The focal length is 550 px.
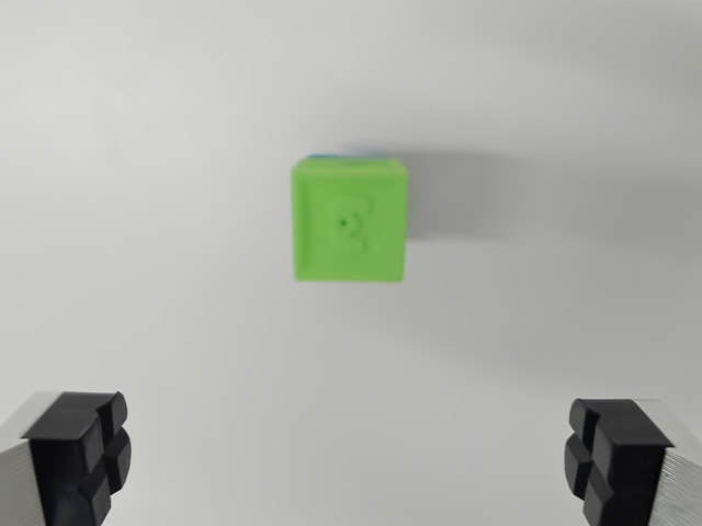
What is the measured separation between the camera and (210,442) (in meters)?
0.414

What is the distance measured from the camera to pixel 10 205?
36.3cm

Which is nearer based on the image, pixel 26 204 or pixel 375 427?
pixel 26 204

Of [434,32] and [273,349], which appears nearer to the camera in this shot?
[434,32]

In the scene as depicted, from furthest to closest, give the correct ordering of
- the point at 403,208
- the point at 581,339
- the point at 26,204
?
the point at 581,339
the point at 26,204
the point at 403,208

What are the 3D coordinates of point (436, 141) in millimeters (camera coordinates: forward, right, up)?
(353, 49, 78)

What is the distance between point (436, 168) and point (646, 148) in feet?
0.437

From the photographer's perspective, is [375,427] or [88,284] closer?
[88,284]

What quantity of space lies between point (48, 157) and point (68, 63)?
0.197 ft

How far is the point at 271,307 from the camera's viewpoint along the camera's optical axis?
0.384m

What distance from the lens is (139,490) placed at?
42.6 cm

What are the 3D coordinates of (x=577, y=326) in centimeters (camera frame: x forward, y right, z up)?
(38.9, 15.2, -4.3)

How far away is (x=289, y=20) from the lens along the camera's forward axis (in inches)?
13.11

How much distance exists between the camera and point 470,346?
39.3cm

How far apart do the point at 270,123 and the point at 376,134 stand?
0.067 metres

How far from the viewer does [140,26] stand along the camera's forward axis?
0.334 m

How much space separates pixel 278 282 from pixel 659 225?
0.842 ft

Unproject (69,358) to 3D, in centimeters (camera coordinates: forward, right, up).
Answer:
(39.4, -20.4, -6.6)

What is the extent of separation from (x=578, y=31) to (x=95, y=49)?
0.290 meters

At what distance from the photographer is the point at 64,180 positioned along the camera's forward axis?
359 millimetres

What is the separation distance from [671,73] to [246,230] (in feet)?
0.930

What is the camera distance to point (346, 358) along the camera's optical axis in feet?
1.297

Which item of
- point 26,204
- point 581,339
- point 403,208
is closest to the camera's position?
point 403,208
